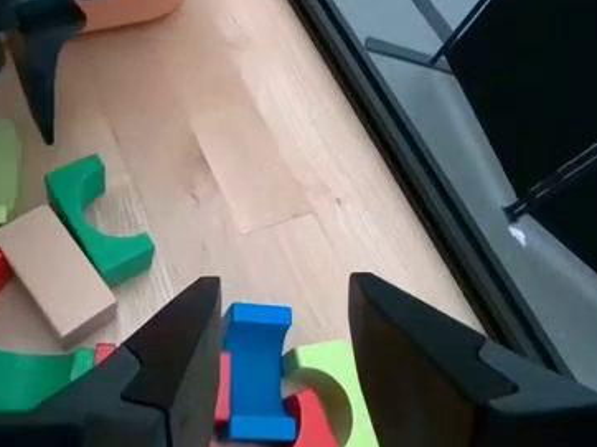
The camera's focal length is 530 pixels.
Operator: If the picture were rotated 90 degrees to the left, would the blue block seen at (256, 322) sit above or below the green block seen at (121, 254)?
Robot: above
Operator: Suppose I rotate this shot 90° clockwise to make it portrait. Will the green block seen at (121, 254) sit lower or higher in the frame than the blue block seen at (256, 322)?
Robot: higher
